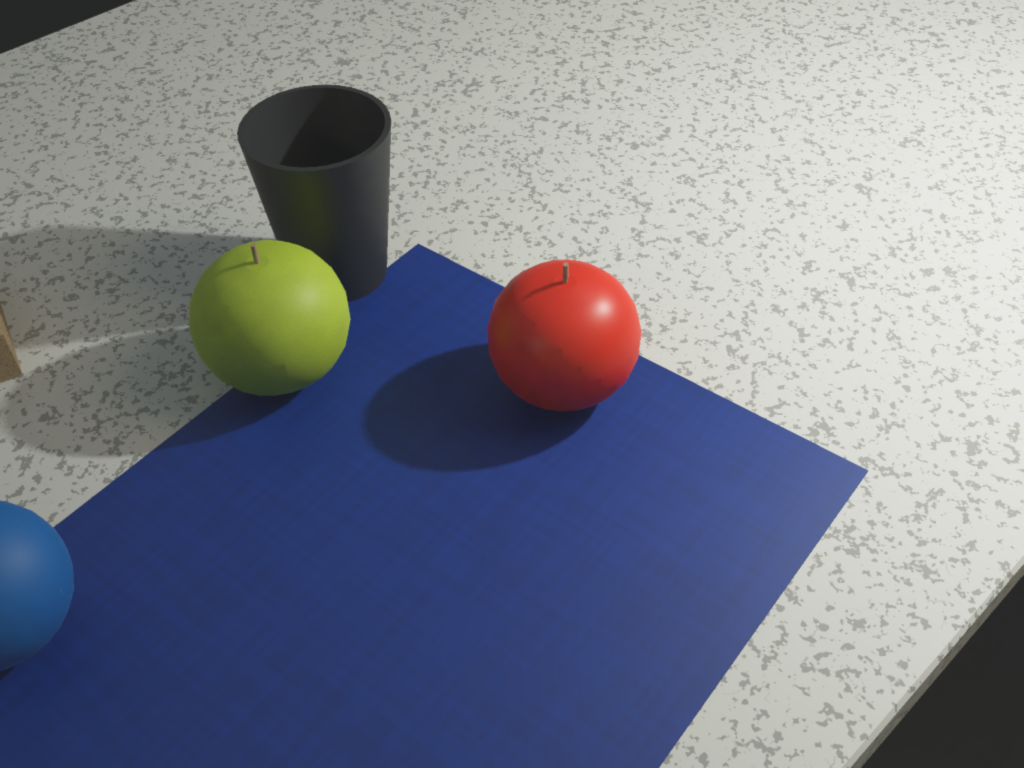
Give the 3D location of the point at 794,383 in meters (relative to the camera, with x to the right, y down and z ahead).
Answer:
(0.139, 0.000, 0.543)

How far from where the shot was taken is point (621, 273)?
602 mm

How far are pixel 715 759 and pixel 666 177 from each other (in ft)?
1.190

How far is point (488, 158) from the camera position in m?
0.677

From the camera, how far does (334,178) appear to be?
519 mm

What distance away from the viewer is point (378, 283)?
0.594m

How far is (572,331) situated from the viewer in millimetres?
485

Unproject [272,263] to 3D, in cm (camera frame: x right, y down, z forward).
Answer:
(-10.9, -5.5, 50.4)

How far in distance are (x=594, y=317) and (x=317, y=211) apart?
0.485 feet

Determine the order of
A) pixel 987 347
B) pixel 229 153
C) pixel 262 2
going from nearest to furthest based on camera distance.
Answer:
pixel 987 347 < pixel 229 153 < pixel 262 2

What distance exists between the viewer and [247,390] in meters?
0.518

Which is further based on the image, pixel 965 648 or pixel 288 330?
pixel 965 648

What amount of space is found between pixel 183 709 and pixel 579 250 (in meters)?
0.320

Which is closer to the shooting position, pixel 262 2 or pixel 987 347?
pixel 987 347

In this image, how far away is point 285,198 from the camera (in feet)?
1.736

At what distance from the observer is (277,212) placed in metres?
0.542

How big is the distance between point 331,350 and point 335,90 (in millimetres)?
141
